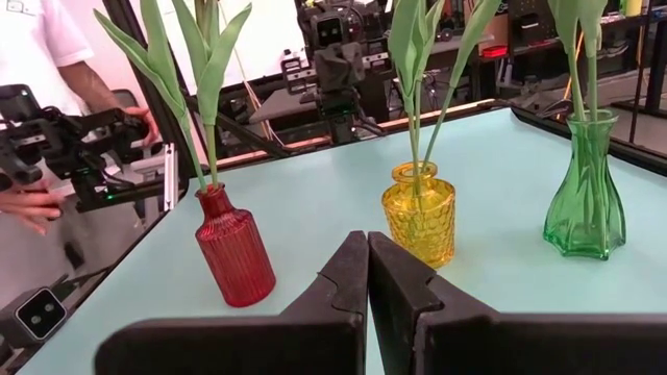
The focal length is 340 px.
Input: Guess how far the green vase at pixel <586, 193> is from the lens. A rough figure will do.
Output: The picture puts the green vase at pixel <586, 193> at a depth of 298 mm.
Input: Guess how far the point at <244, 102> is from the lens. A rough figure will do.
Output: The picture puts the point at <244, 102> at a depth of 3374 mm.
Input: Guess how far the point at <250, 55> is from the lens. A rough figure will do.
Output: The picture puts the point at <250, 55> at a depth of 3155 mm.
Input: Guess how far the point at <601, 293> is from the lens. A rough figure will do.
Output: The picture puts the point at <601, 293> at a depth of 276 mm.
